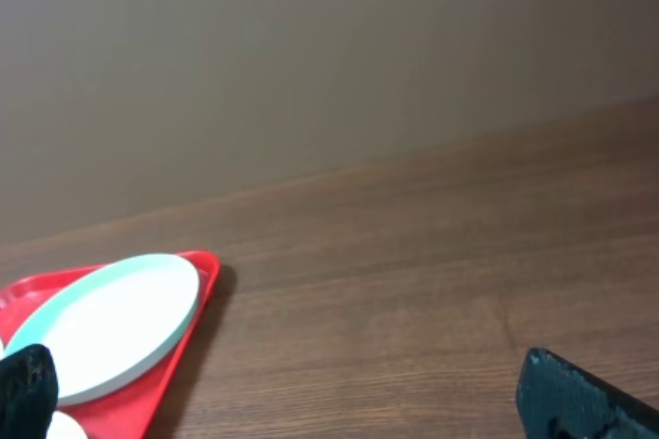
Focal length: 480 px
(1) Lateral shift needed to align the end effector with the white plate seen at column 110, row 323, in centimeters? Digits only. Count right as positive.
Solution: -16.8
(2) Compute the displacement from the fingertips to the red tray seen at column 115, row 417 in the end-effector frame. Give it in centimeters. Digits only. Use signs: + is right and down and forward.
Solution: (-12.6, 22.1, 17.6)
(3) Along the line the hand is pointing, how far ahead of the fingertips does the white plate seen at column 110, row 323 lie, in centimeters? Digits only.
Solution: 28.8
